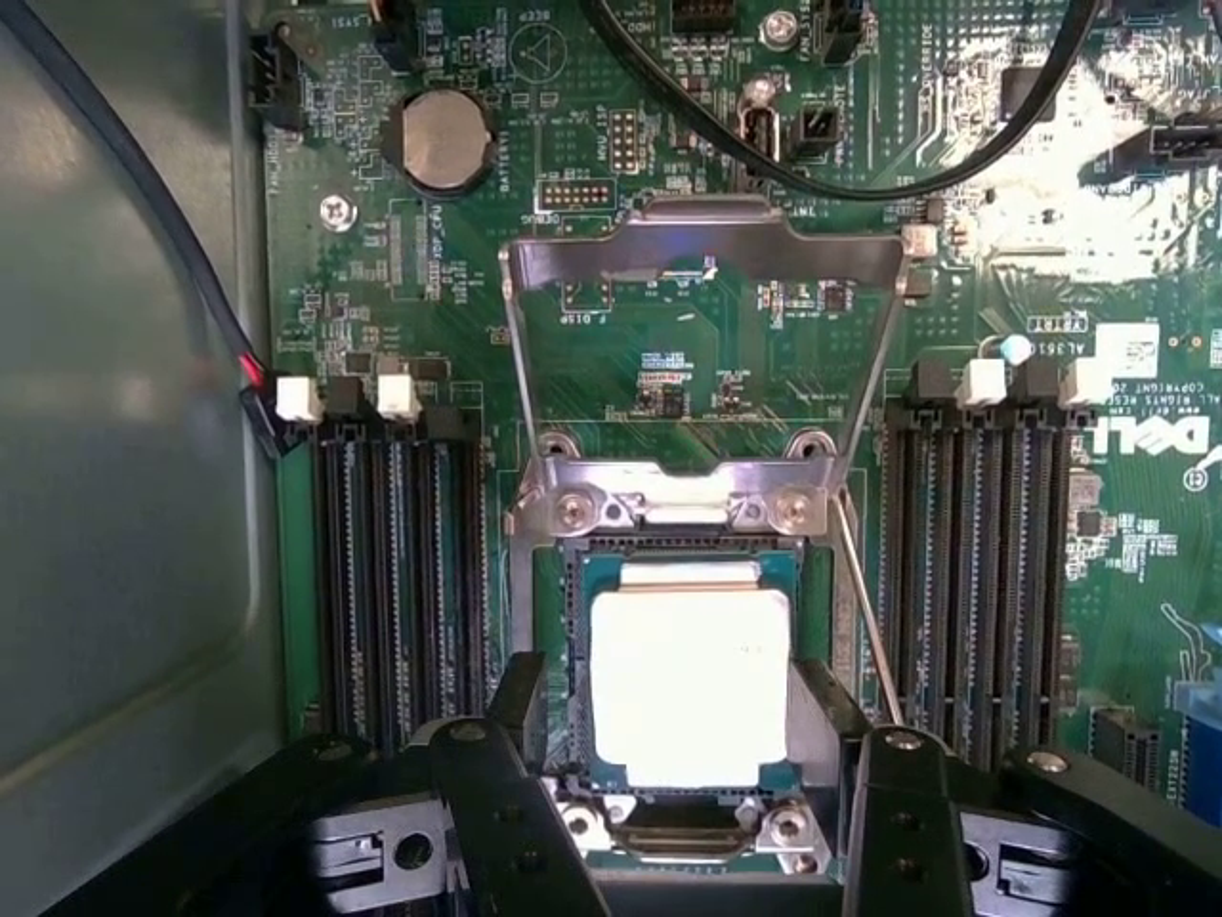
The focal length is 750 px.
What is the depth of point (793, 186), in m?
0.141
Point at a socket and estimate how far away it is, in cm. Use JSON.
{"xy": [579, 639], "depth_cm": 16.3}
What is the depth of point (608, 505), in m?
0.160
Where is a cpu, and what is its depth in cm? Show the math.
Location: (688, 684)
Endpoints: (689, 591), (689, 788)
Size in pixels = 788 - 591 = 197 px
Actual size ~ 4.3 cm
Distance = focal length * actual size / size in pixels = 750 * 4.3 / 197 = 16.4 cm
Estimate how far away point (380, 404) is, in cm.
14.7
